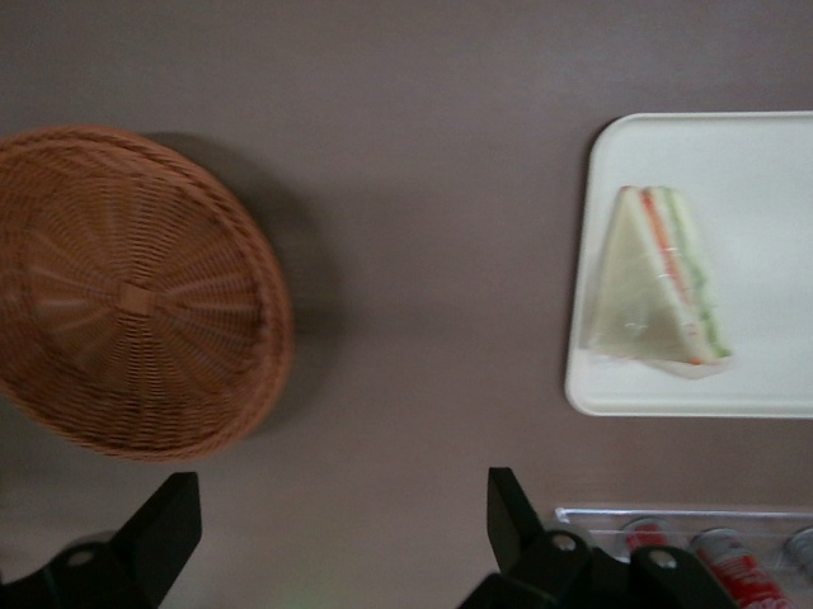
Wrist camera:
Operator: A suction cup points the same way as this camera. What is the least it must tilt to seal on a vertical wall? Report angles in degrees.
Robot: 70°.
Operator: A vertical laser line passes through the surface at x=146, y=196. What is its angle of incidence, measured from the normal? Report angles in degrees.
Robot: 6°.
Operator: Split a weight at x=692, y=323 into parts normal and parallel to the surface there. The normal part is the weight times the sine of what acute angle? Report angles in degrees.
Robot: 56°.
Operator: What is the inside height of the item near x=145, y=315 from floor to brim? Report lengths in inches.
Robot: 1.7 inches.
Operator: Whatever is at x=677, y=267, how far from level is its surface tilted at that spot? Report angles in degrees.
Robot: 11°.
